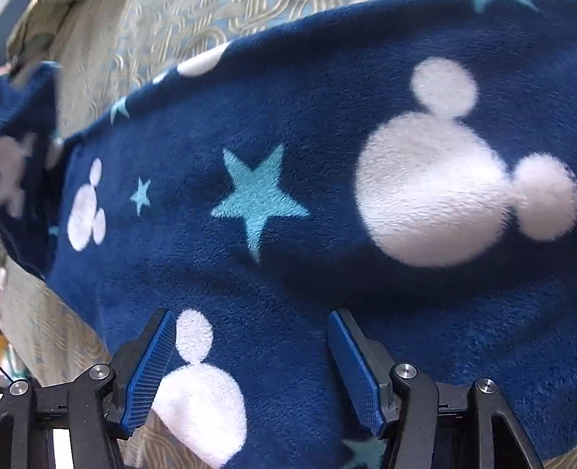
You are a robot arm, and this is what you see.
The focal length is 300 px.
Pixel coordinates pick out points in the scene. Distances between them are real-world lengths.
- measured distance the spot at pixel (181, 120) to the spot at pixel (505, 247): 189 millimetres
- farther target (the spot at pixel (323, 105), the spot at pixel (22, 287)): The spot at pixel (22, 287)
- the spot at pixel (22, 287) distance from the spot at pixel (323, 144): 619 millimetres
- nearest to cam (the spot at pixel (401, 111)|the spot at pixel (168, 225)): The spot at pixel (401, 111)
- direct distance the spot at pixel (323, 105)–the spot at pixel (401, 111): 37 millimetres
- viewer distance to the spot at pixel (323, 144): 131 millimetres
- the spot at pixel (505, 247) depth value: 94 millimetres
